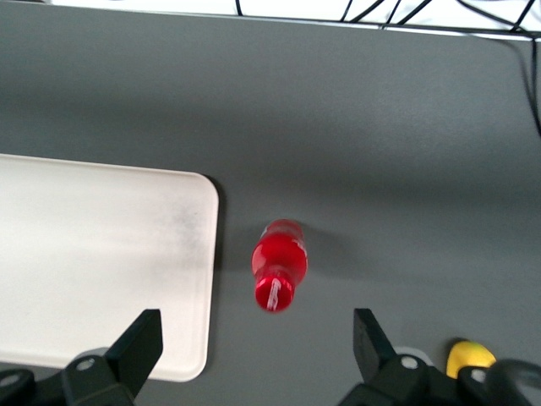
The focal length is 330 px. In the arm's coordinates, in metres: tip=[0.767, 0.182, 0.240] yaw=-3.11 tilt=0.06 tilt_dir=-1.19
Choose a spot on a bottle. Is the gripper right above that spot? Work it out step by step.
Bottle: at (279, 257)
Where the gripper would land: (263, 269)
Error right in the picture ≈ 0.011 m
Error up in the picture ≈ 0.004 m
Picture right, in the arm's axes = (cos(yaw), sin(yaw)) = (cos(-3.11), sin(-3.11)) = (-1.000, -0.032)
Picture up, in the arm's axes = (-sin(yaw), cos(yaw)) = (0.032, -1.000)
Move = error right * picture right + error up * picture up = 0.011 * (-1.000, -0.032) + 0.004 * (0.032, -1.000) = (-0.011, -0.004) m
Goal = tip + move = (0.767, 0.182) + (-0.011, -0.004) = (0.756, 0.178) m
Length of the move = sqrt((-0.011)^2 + (-0.004)^2) = 0.012 m
Lined up (within 0.02 m)? 0.012 < 0.02, so yes
